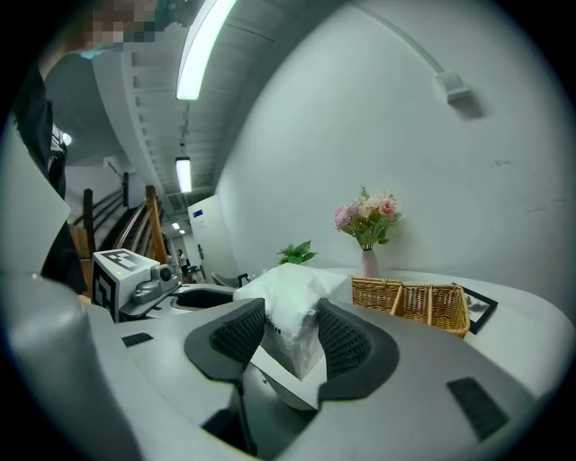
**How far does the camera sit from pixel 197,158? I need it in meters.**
Roughly 1.964 meters.

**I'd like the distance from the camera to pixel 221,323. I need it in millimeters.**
Roughly 57 millimeters.

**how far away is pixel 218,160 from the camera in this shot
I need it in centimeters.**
Roughly 211.6 centimeters.

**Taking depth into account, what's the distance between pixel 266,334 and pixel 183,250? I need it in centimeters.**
Roughly 410.1 centimeters.

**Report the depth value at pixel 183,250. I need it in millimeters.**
Roughly 3042 millimeters.

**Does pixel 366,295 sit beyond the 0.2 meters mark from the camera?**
Yes.

